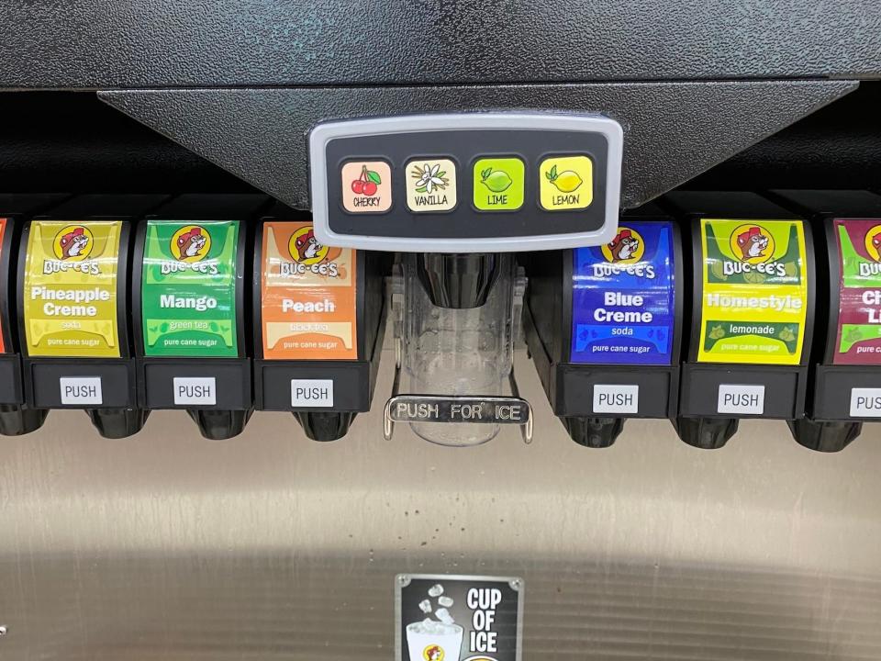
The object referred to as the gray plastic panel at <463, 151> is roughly 18.3cm long.
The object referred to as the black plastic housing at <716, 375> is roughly 16.8cm long.
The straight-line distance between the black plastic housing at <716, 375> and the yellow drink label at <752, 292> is 6.0cm.
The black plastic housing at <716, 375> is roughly 8.4cm across.
